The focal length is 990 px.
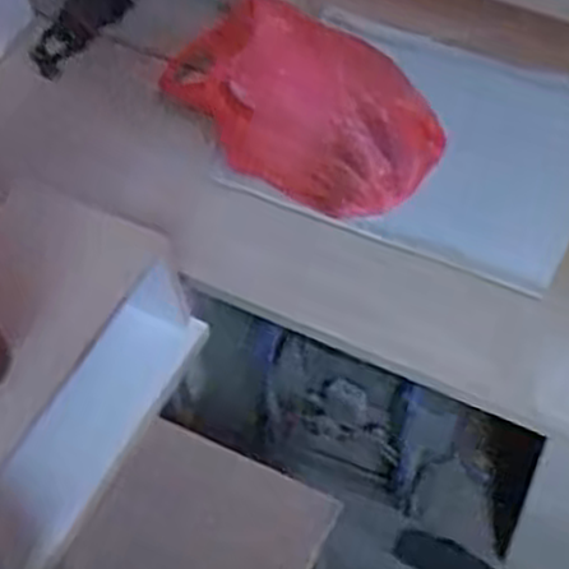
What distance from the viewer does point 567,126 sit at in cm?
162.9

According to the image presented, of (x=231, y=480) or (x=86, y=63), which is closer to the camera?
(x=231, y=480)

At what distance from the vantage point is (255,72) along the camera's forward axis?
1611mm

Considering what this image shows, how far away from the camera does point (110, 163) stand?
207.4cm

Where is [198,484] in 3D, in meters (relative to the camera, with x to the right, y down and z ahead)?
(-0.130, 0.302, 1.492)

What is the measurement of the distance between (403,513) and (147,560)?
2.644 ft

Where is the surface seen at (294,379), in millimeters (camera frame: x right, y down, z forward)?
(20, 197, 2050)

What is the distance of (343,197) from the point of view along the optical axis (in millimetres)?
1589

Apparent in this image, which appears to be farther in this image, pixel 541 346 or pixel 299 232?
pixel 299 232

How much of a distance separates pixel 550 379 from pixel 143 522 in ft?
2.190

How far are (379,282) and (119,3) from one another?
808mm

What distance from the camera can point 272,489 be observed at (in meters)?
1.458

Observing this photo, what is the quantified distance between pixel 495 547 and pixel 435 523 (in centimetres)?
13.6

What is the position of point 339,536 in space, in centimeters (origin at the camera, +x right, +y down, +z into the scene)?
(12.1, 55.2, 214.7)

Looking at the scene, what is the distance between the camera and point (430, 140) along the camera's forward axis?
1.622 m

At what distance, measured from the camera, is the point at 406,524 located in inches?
83.36

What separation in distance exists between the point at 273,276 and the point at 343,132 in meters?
0.333

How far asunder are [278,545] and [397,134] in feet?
2.185

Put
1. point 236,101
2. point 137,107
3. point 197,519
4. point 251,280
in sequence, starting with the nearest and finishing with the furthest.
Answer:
point 197,519
point 236,101
point 251,280
point 137,107

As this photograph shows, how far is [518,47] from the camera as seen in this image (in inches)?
63.37

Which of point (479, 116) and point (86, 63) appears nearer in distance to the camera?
point (479, 116)

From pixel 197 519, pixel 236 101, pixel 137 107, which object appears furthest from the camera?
pixel 137 107

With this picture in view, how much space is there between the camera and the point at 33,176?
206.3cm
